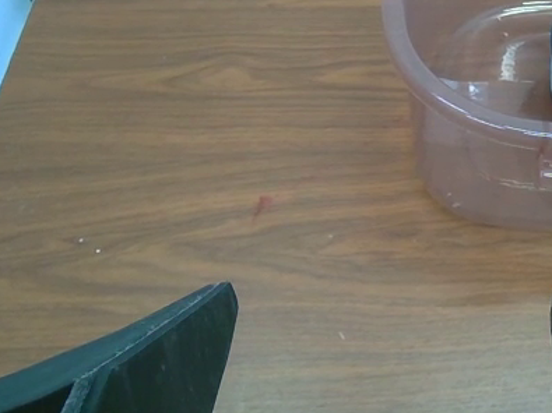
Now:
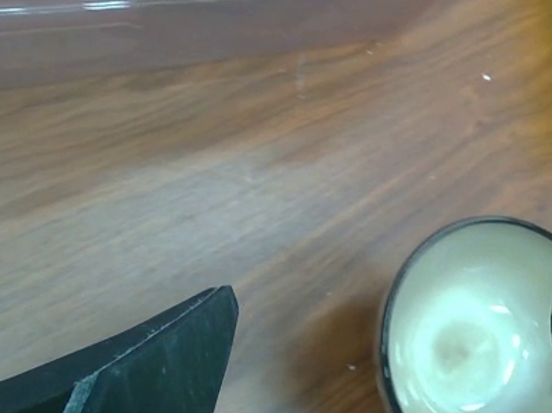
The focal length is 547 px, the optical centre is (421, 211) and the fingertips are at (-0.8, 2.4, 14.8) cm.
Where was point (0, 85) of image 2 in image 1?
[496, 225]
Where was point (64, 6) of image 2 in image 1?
out of view
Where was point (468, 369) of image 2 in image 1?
out of view
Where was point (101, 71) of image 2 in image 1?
out of view
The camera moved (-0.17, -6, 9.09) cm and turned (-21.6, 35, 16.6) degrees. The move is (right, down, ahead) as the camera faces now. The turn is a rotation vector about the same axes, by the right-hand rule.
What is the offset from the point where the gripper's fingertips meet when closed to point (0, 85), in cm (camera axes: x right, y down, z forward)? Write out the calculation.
Match in image 1: (496, 225)
Lens distortion: too large to triangulate
Estimated depth ≈ 26.6 cm
Right of the camera ≈ -20.8 cm
Down from the camera ≈ -6.2 cm
From the fingertips = (right, down, depth) - fingertips = (-20.8, -6.2, 26.6) - (-0.8, 2.4, 14.8) = (-20.0, -8.6, 11.8) cm
Between the fingers? no
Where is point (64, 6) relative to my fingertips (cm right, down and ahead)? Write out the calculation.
Match in image 1: out of view, so can't triangulate
Estimated depth ≈ 16.4 cm
Right of the camera = (x - centre x) · depth / focal length = (64 - 421) · 16.4 / 547 = -10.7 cm
Down from the camera = (y - centre y) · depth / focal length = (6 - 211) · 16.4 / 547 = -6.1 cm
From the fingertips = (right, down, depth) - fingertips = (-10.7, -6.1, 16.4) - (-0.8, 2.4, 14.8) = (-9.9, -8.5, 1.6) cm
Between the fingers? no
